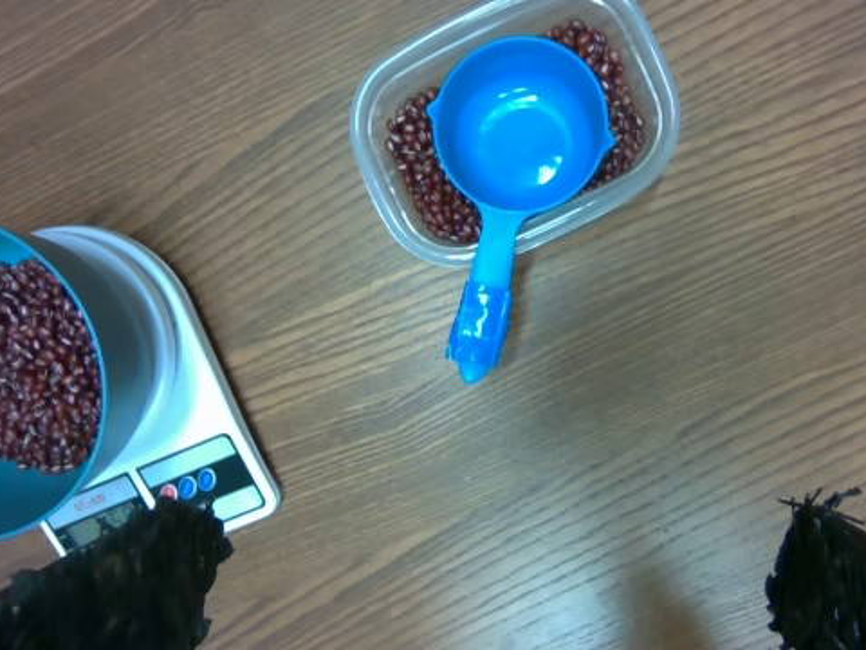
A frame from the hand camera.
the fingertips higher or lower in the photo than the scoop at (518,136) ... lower
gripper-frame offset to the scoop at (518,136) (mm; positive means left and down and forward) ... -7, -30, 268
